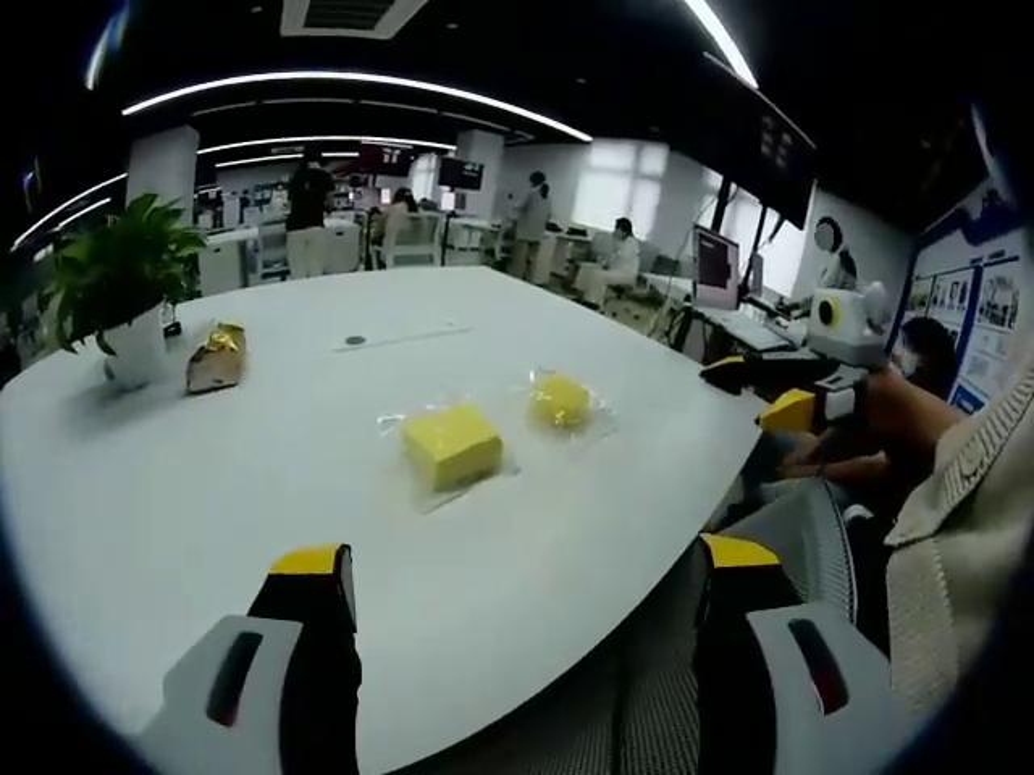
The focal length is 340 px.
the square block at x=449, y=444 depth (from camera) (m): 0.33
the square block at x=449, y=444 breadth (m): 0.10
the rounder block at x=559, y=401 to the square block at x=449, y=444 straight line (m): 0.17
